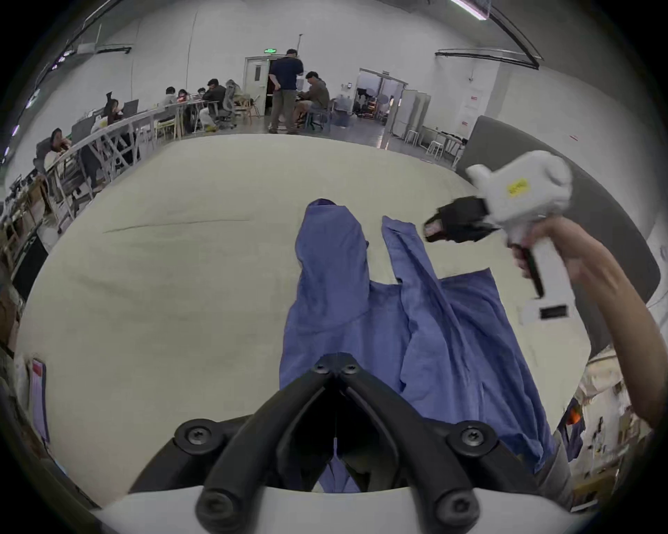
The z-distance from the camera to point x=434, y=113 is 525.7 centimeters.
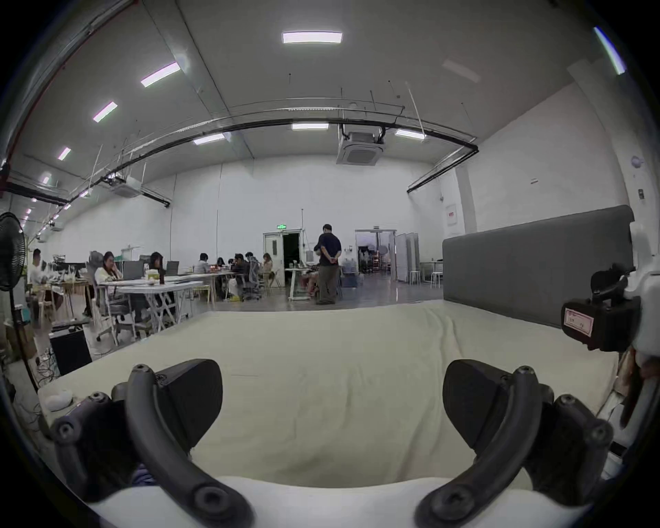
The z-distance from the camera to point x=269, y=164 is 703.2 centimeters.
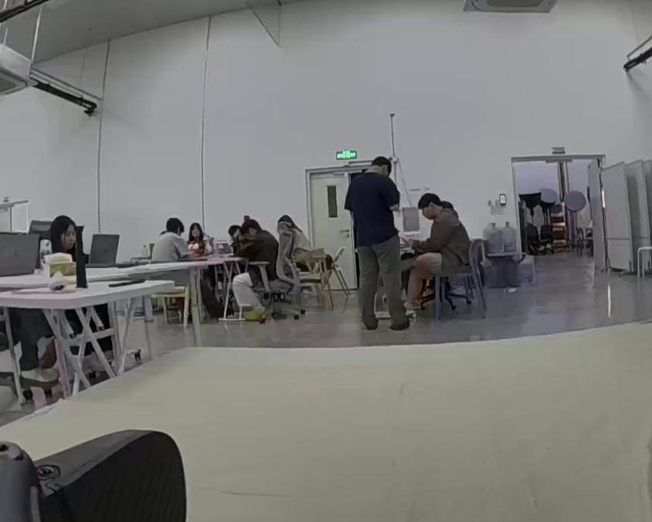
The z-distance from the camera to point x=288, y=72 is 738.4 centimeters.
